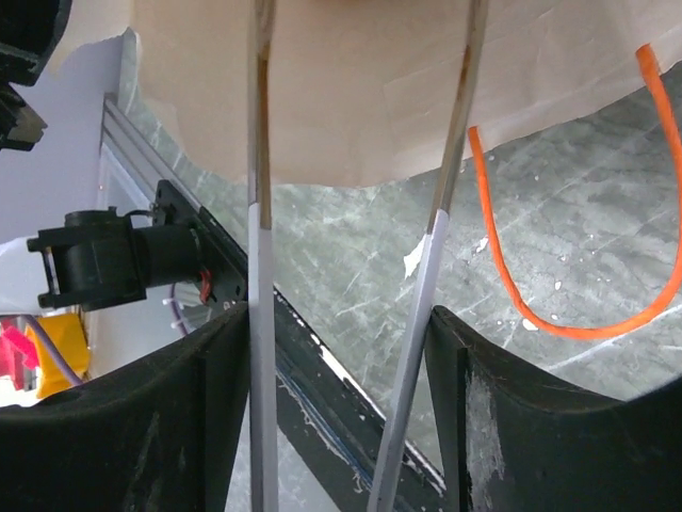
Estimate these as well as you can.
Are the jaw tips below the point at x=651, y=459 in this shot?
nope
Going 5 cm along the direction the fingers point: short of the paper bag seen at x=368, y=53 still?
yep
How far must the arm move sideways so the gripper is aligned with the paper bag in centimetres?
right: 1
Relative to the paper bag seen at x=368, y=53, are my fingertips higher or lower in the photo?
lower
